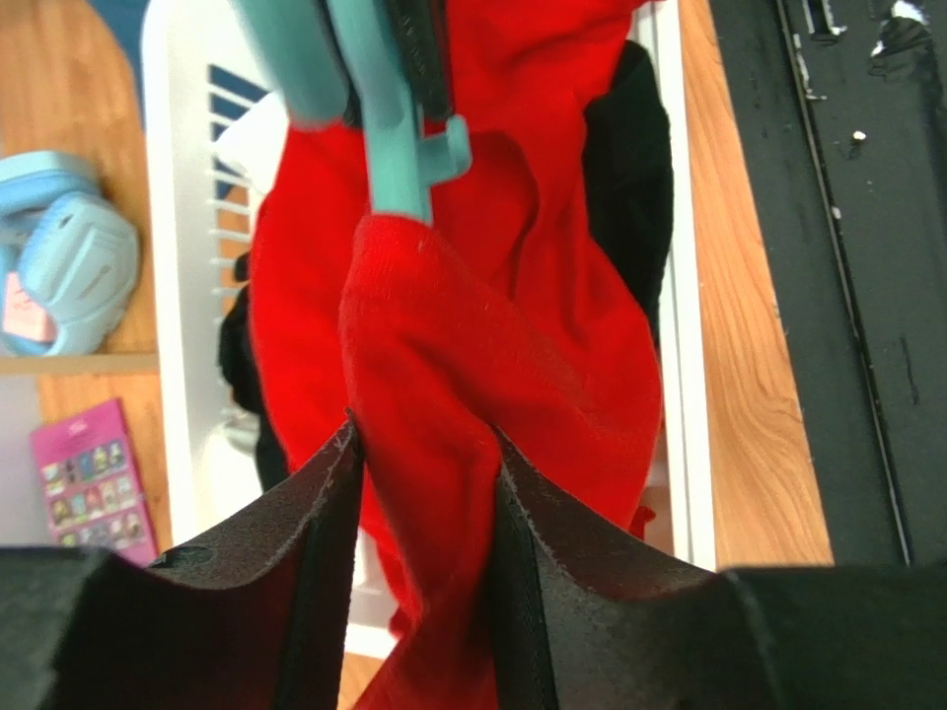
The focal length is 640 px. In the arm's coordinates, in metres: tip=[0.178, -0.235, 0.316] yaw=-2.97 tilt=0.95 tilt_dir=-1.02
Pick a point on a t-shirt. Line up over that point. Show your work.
T-shirt: pixel (482, 341)
Where the gripper would land: (422, 442)
Error right in the picture ≈ 0.014 m
Error up in the picture ≈ 0.023 m
Picture right, in the arm's axes = (cos(yaw), sin(yaw)) = (cos(-2.97), sin(-2.97)) = (-0.985, -0.171)
Picture up, in the arm's axes = (-sin(yaw), cos(yaw)) = (0.171, -0.985)
Move = error right × picture right + error up × picture up = 0.014 × (-0.985, -0.171) + 0.023 × (0.171, -0.985) = (-0.010, -0.025) m
Target = tip + move = (0.178, -0.235) + (-0.010, -0.025) = (0.168, -0.260) m
Distance to move = √((-0.010)² + (-0.025)²) = 0.027 m
Lined up to begin with (within 0.02 m)? 0.027 ≥ 0.02, so no
